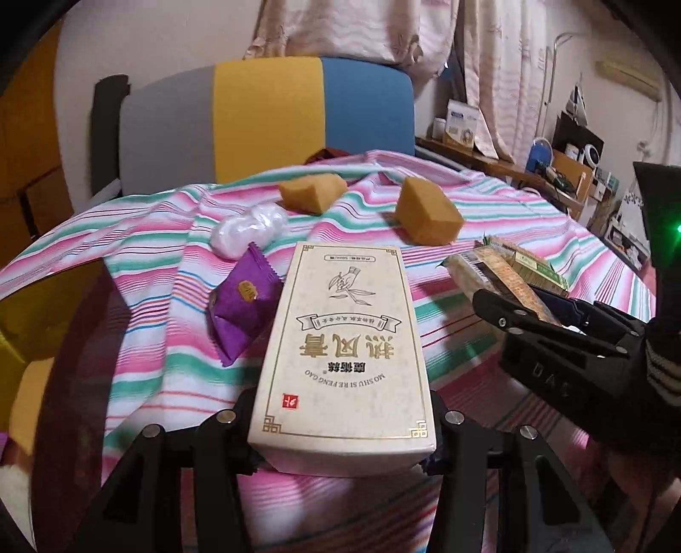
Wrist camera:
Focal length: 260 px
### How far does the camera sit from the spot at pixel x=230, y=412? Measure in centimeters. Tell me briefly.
Estimated at 8.1 cm.

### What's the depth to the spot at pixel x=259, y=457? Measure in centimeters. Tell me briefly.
7.3 cm from the camera.

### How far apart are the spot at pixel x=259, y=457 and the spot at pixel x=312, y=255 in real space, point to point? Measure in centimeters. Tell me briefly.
8.6 cm

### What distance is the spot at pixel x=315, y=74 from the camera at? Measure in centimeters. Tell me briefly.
It's roughly 65.0 cm from the lens.

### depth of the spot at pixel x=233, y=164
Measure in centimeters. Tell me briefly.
Around 72.8 cm.

